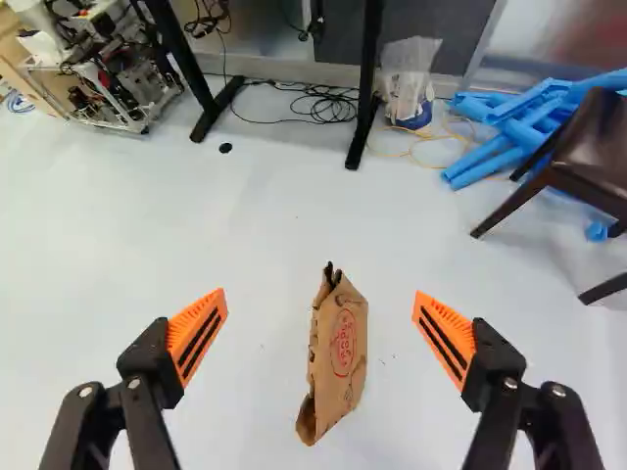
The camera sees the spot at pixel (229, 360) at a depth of 31.6 inches.
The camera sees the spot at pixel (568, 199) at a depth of 39.0 inches.
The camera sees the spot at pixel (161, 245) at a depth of 39.8 inches.
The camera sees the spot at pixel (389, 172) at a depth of 43.7 inches.
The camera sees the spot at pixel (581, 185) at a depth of 21.9 inches.
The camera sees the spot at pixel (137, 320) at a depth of 34.6 inches.
